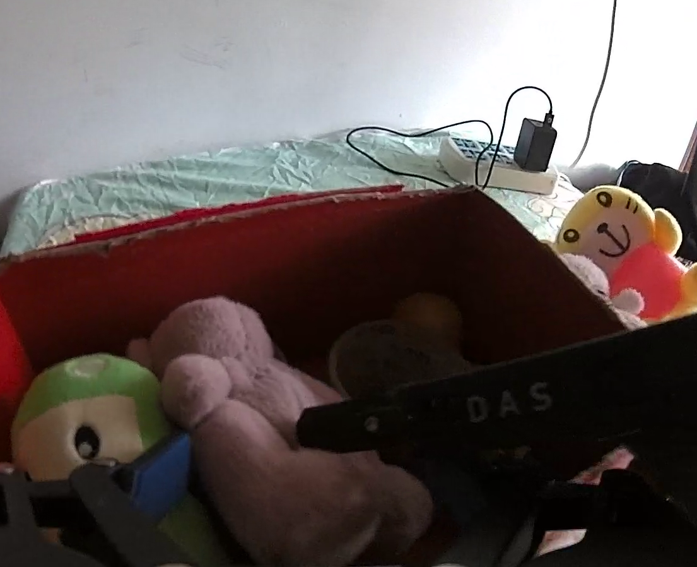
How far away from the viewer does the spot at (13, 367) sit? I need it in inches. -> ~7.3 inches
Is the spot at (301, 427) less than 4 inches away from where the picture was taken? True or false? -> False
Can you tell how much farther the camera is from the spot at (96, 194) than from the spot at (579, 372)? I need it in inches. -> ~15.5 inches
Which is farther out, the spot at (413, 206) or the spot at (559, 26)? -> The spot at (559, 26)
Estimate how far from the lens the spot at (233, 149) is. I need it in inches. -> ~23.4 inches
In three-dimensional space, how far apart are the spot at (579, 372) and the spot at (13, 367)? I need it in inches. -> ~9.2 inches
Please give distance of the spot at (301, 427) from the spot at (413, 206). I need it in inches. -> ~6.7 inches
